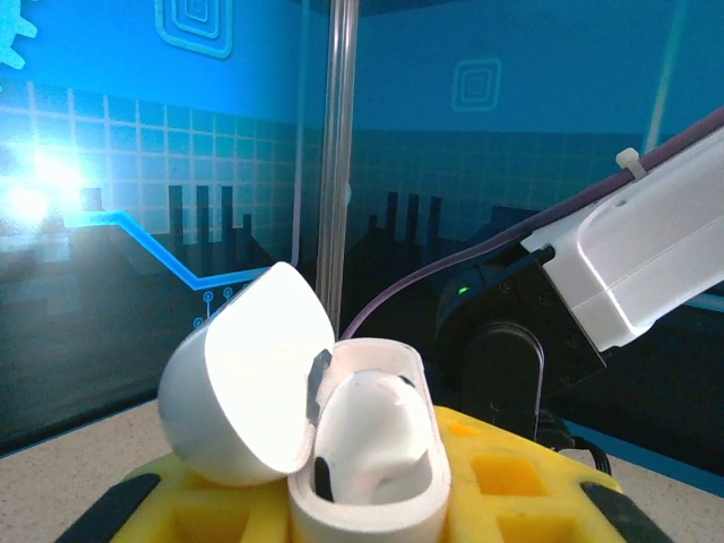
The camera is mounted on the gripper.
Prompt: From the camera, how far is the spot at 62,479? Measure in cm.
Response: 45.2

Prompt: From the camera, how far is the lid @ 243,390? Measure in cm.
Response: 6.1

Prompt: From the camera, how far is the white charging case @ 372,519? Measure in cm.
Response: 5.4

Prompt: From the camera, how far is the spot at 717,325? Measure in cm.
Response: 52.9

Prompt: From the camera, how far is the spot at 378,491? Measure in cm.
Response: 6.4

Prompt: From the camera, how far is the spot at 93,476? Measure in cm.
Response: 45.9

